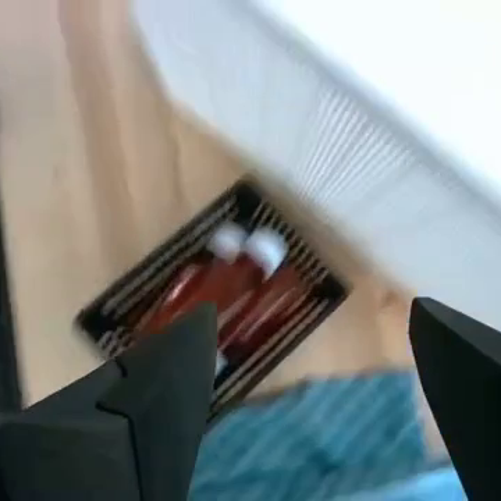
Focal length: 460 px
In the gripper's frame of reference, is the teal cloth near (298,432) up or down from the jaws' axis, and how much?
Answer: Move the gripper 19.3 cm down.
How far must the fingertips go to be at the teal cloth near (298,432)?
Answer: I'd put it at 26.2 cm.
